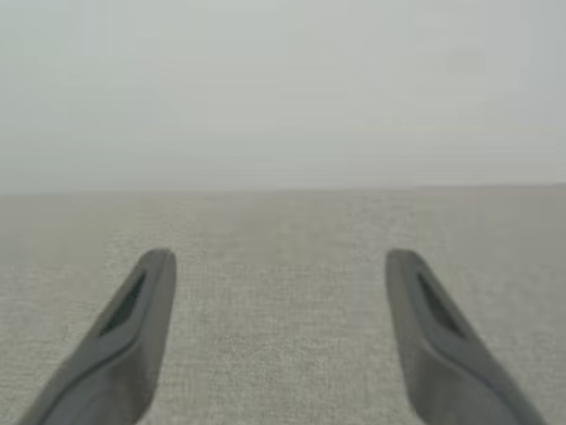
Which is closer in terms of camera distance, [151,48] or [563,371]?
[563,371]

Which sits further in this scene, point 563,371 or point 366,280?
point 366,280

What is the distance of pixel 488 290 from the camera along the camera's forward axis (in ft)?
1.028

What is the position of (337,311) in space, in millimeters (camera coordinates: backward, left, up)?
(-302, -31, -57)

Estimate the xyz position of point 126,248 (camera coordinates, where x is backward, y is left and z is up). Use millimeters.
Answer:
(-374, 111, -25)

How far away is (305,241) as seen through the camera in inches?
14.58

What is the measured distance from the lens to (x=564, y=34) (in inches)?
20.91

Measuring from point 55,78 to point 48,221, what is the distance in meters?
0.231

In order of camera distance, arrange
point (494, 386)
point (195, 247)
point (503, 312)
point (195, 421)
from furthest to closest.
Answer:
point (195, 247) > point (503, 312) > point (195, 421) > point (494, 386)

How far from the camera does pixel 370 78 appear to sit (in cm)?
56.3

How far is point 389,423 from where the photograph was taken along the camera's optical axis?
0.765 feet

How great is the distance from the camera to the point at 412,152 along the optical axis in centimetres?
59.6

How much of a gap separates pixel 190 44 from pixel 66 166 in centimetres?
21.4

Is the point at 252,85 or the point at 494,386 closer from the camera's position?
the point at 494,386

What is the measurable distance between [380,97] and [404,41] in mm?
60

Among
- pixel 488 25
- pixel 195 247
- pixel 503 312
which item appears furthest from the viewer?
pixel 488 25

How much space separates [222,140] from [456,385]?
21.52 inches

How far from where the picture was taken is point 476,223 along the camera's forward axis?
385mm

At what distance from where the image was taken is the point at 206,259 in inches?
14.09

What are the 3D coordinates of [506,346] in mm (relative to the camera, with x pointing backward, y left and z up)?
(-272, -116, -69)

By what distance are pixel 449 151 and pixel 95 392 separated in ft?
1.868

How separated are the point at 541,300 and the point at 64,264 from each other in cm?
30.4

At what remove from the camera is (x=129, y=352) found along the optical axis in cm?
7.9
